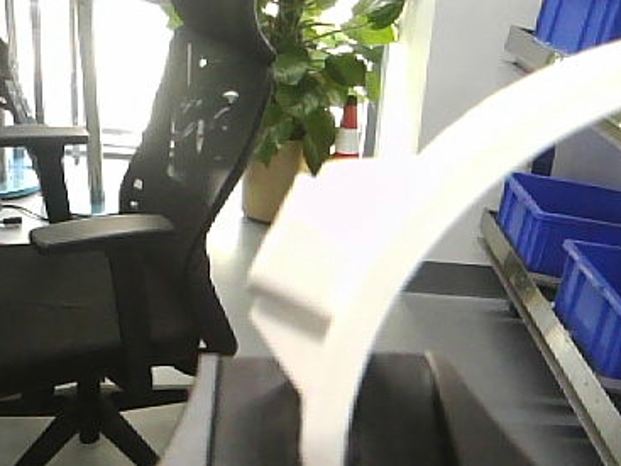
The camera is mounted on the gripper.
Query: Say whether the point at [296, 387] sits closer to the lens than the point at [31, 343] does. Answer yes or no.
Result: yes
Query: Which object lies further away from the lens, the point at [329, 277] or the point at [126, 280]? Answer in a sentence.
Result: The point at [126, 280] lies farther out.
Query: What's the camera-distance offset of the point at [442, 80] beyond the point at [109, 400]? Round it. Tell me briefly.
Result: by 2 feet
Query: What distance is there between the point at [296, 387] and the point at [126, 280]? Round it. Tell me briefly.
Result: approx 5 feet
